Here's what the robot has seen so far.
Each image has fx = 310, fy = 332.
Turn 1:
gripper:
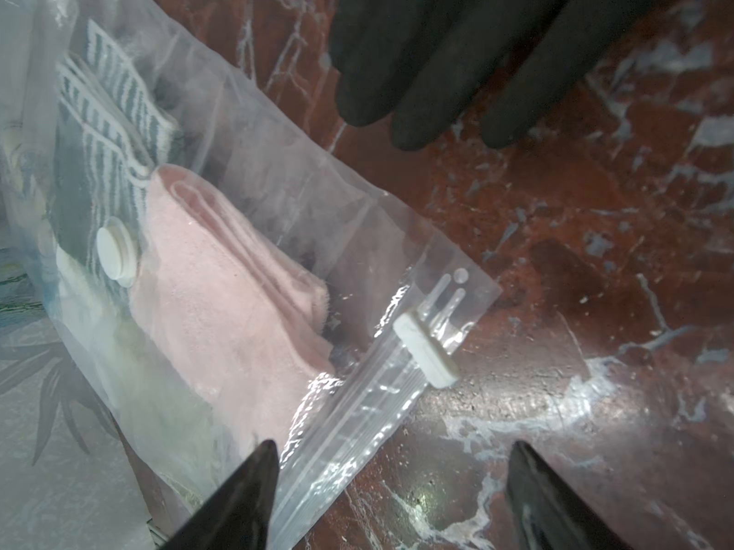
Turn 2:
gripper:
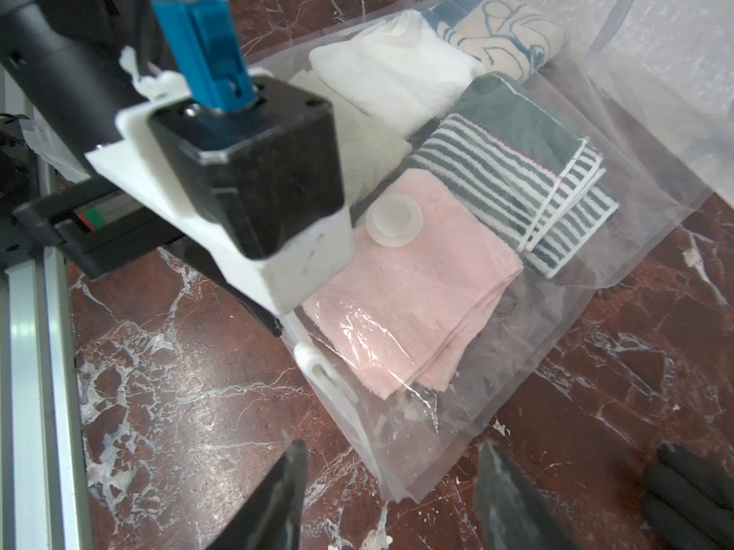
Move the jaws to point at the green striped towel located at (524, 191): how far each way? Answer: Roughly 13.9 cm to the right and 1.6 cm up.
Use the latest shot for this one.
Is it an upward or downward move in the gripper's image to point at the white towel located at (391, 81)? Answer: Go up.
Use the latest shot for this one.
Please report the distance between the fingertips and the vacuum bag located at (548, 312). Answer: About 26.9 cm straight-line.
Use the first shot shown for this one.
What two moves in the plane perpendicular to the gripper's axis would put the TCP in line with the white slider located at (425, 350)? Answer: Translate 1.2 cm to the right and 0.9 cm up.
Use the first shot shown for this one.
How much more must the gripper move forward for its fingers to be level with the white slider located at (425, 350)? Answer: That'd be 3.5 cm.
